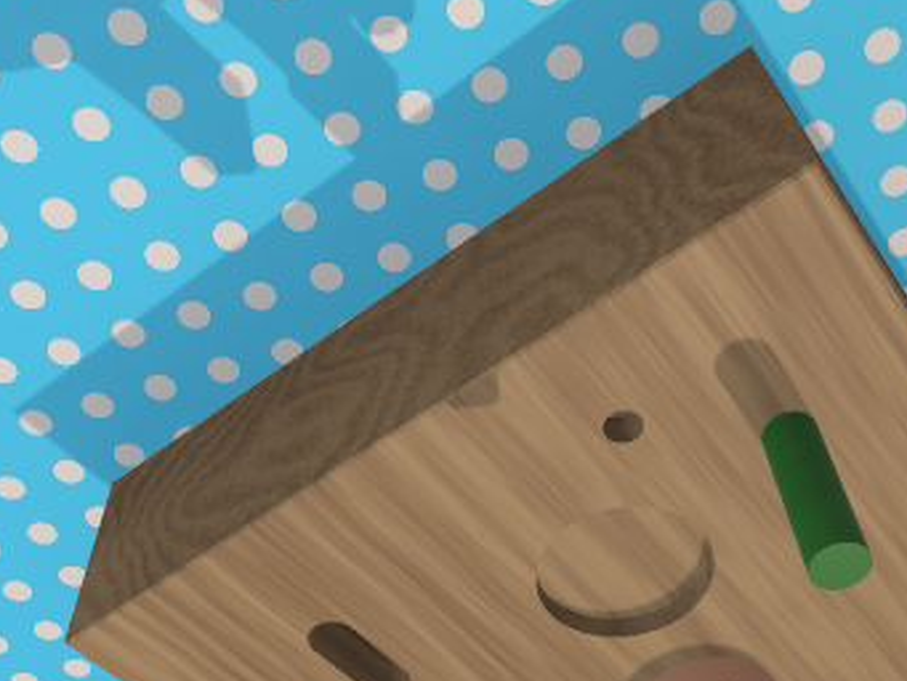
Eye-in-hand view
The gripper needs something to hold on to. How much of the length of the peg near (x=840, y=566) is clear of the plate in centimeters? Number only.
3
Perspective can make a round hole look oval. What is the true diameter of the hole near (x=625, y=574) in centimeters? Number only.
3
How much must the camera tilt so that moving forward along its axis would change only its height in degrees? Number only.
33
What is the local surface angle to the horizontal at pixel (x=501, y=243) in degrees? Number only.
90
